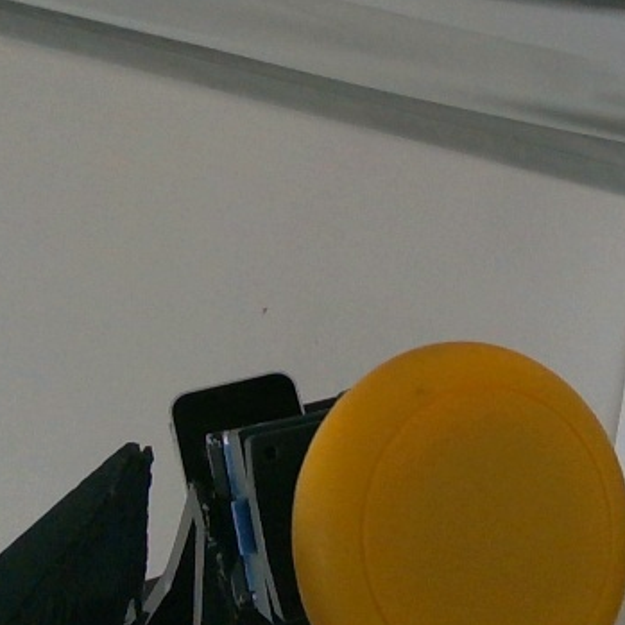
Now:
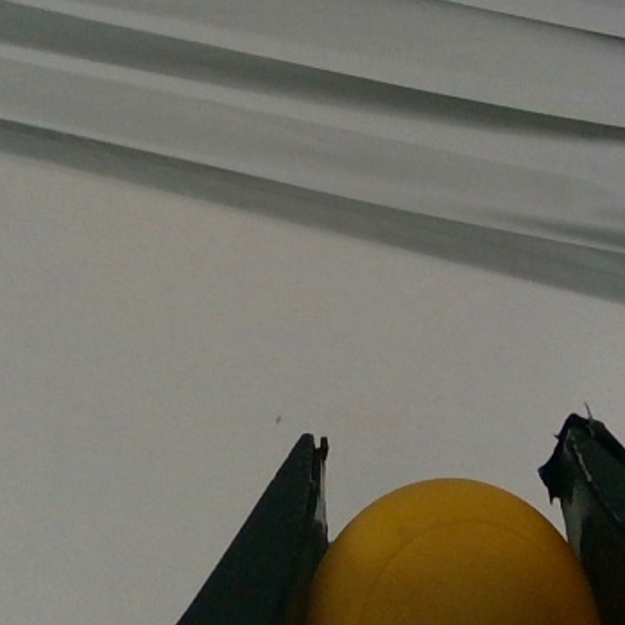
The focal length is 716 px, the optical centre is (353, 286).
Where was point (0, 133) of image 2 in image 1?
out of view
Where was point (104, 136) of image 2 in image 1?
[78, 9]
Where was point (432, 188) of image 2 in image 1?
[428, 69]
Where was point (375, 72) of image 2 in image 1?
out of view
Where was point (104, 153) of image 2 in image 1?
[79, 30]
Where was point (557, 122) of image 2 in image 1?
out of view
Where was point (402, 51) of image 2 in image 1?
out of view
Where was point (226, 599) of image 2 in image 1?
on the gripper
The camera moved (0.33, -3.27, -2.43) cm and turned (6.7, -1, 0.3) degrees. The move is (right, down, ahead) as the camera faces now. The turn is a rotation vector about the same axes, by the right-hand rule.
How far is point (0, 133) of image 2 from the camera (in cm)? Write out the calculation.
In image 1: out of view, so can't triangulate
Depth ≈ 88.9 cm
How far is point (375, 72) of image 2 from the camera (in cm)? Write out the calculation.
In image 1: out of view, so can't triangulate
Depth ≈ 60.1 cm
